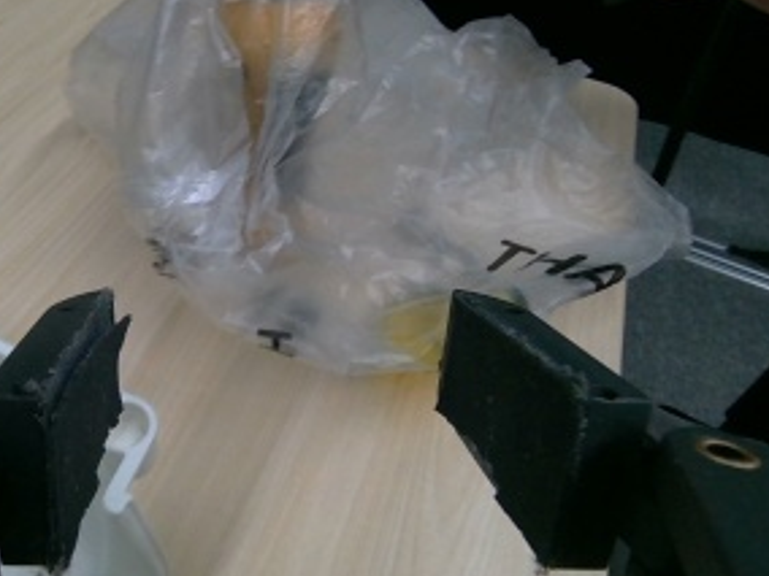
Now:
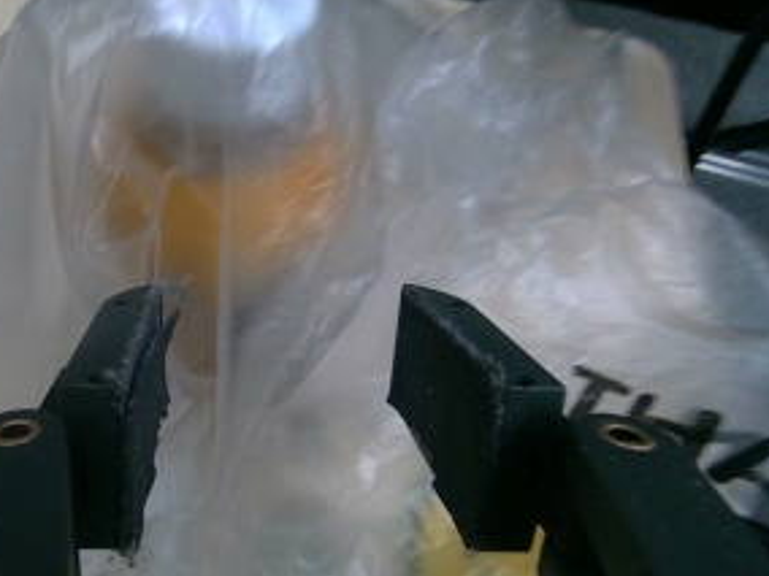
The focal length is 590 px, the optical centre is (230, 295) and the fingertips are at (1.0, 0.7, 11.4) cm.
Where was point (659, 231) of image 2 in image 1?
[574, 166]
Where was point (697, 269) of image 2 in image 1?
[601, 197]
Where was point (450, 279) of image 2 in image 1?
[426, 183]
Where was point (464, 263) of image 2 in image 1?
[437, 175]
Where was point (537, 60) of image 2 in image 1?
[503, 56]
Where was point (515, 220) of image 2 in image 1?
[476, 153]
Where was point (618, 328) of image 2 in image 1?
[538, 221]
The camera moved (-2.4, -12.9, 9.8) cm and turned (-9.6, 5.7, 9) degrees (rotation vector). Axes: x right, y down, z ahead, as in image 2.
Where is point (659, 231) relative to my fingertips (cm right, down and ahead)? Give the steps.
Match in image 1: (574, 166)
Lens distortion: small
With the camera's turn undone = (574, 166) rotated by (9.6, -5.7, -9) degrees = (485, 18)
Shift in y = 18 - 231 = -213 px
Pixels from centre = 18 - 295 = -277 px
Depth = (focal length * move down - pixels from centre * move ahead) / shift = (590 * (-12.9) - (-277) * 9.8) / (-213) = (-7611 - (-2714.6)) / (-213) = -4896.4 / (-213) = 23.0 cm
Right of the camera ~ 16.9 cm
Down from the camera ~ -2.5 cm
From the fingertips = (right, down, depth) - fingertips = (16.9, -2.5, 23.0) - (1.0, 0.7, 11.4) = (15.9, -3.2, 11.6) cm
Between the fingers? no
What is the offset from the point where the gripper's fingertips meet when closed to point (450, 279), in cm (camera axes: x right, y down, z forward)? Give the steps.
Match in image 1: (426, 183)
Lens distortion: small
With the camera's turn undone = (426, 183) rotated by (9.6, -5.7, -9) degrees = (343, 55)
Shift in y = 55 - 279 = -224 px
Pixels from centre = 55 - 295 = -240 px
Depth = (focal length * move down - pixels from centre * move ahead) / shift = (590 * (-12.9) - (-240) * 9.8) / (-224) = (-7611 - (-2352)) / (-224) = -5259 / (-224) = 23.5 cm
Right of the camera = (x - centre x) * depth / focal length = (450 - 230) * 23.5 / 590 = 8.8 cm
Down from the camera = (y - centre y) * depth / focal length = (279 - 295) * 23.5 / 590 = -0.6 cm
From the fingertips = (right, down, depth) - fingertips = (8.8, -0.6, 23.5) - (1.0, 0.7, 11.4) = (7.8, -1.3, 12.1) cm
Between the fingers? no
